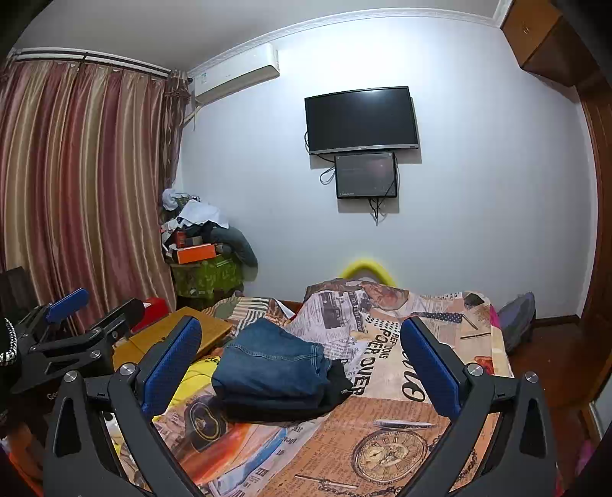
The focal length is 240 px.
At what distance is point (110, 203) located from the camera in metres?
1.289

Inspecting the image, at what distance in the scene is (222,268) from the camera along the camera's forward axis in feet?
5.593

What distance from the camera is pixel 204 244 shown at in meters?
1.533

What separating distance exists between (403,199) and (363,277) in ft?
1.918

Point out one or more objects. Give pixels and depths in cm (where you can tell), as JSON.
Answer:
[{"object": "dark garment", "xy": [337, 390], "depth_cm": 44.0}, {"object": "grey bag", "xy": [516, 321]}]

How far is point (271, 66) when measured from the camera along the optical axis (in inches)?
53.95

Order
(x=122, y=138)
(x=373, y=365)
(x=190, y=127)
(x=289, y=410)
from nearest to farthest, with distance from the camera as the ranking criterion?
(x=289, y=410)
(x=373, y=365)
(x=122, y=138)
(x=190, y=127)

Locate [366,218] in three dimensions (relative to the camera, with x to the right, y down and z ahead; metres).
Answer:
(0.445, -0.233, 1.496)

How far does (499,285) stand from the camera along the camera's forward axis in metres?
1.192

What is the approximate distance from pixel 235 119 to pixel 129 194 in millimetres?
1055

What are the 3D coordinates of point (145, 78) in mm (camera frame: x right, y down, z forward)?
(-1394, -1604, 1356)

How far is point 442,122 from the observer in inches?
44.68

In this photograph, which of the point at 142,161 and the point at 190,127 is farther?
the point at 190,127

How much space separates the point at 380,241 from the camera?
4.898 feet

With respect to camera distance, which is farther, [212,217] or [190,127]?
[190,127]

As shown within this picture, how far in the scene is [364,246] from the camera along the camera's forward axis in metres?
1.541

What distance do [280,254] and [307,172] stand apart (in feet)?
2.108

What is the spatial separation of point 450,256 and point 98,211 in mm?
2422
